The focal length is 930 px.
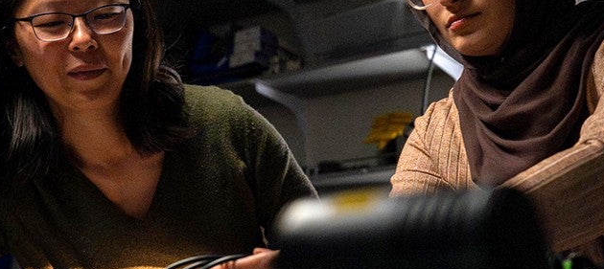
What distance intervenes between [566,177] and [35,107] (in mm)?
866

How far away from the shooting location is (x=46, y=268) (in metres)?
1.33

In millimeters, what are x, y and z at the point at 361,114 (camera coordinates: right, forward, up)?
(191, 3116, 65)

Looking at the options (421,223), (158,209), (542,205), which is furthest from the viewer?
(158,209)

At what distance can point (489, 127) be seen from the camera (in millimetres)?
1118

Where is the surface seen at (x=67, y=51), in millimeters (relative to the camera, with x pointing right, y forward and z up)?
(-324, 1265, 116)

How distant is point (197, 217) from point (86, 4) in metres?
0.35

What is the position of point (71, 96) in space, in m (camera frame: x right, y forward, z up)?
(-0.33, 1.30, 0.06)

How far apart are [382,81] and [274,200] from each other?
5.61 ft

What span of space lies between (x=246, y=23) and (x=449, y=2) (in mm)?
2445

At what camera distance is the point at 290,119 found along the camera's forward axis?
3.32 meters

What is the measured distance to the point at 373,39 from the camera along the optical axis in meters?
2.83

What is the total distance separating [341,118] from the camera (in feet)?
10.4

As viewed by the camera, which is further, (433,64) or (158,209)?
(433,64)

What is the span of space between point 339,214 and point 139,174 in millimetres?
973

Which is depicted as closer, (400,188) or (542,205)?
(542,205)

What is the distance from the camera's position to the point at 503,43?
1121 mm

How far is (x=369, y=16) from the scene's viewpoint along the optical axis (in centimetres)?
280

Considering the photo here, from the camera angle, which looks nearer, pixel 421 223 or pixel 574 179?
pixel 421 223

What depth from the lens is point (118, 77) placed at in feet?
4.33

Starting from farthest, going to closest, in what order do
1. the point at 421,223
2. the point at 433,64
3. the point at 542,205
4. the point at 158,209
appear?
the point at 433,64
the point at 158,209
the point at 542,205
the point at 421,223

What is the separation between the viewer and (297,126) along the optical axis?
3293 millimetres

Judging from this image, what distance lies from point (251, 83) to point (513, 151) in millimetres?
2037
